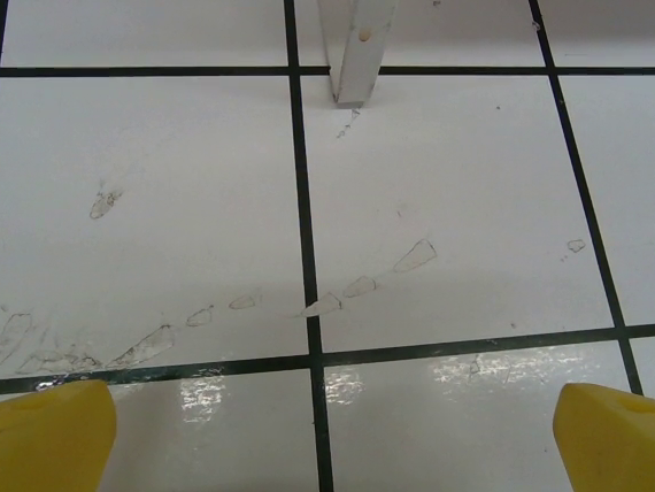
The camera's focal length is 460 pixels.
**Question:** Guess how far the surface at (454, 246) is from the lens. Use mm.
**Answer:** 149 millimetres.

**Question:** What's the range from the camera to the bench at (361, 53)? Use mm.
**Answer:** 132 millimetres.

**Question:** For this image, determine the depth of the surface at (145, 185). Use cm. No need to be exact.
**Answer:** 14 centimetres.

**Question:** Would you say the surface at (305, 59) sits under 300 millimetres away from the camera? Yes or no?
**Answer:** Yes.

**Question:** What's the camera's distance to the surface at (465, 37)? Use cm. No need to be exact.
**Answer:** 17 centimetres.

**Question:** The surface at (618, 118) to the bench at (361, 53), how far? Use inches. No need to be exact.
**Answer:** 4 inches.

